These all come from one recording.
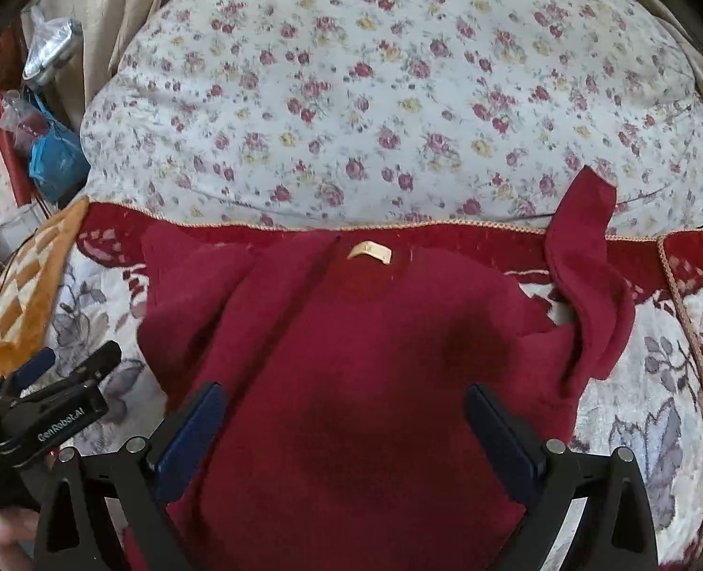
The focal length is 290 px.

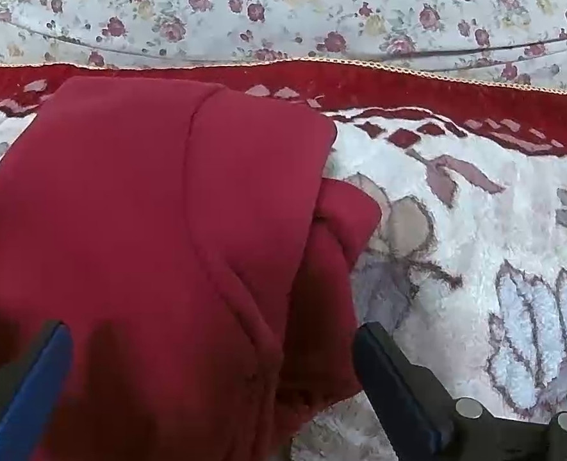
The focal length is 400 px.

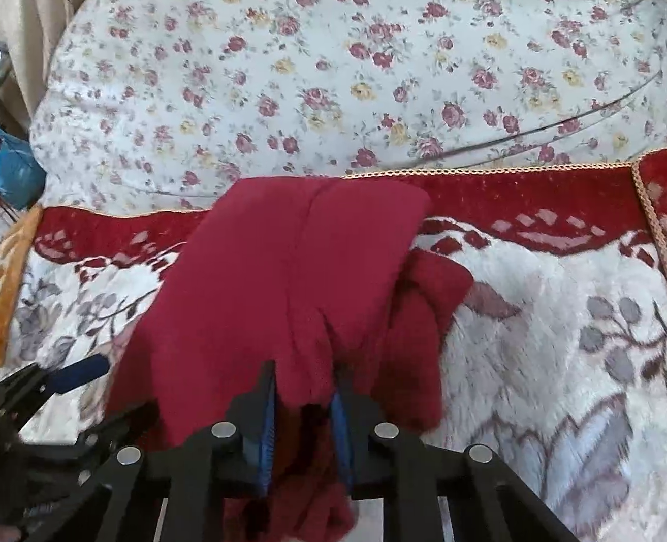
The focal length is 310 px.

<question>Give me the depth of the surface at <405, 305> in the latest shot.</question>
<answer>0.177 m</answer>
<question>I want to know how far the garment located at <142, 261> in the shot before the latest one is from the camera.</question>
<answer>0.134 m</answer>
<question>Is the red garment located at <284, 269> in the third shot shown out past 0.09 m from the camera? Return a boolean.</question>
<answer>true</answer>
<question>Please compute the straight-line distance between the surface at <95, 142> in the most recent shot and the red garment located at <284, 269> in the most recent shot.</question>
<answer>0.580 m</answer>
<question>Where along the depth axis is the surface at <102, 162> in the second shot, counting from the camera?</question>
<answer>0.163 m</answer>
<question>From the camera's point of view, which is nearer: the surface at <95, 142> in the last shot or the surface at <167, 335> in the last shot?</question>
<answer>the surface at <167, 335> in the last shot</answer>
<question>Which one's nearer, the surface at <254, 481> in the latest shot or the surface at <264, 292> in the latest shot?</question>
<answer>the surface at <254, 481> in the latest shot</answer>
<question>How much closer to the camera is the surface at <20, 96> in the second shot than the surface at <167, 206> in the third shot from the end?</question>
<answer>0.090 m</answer>
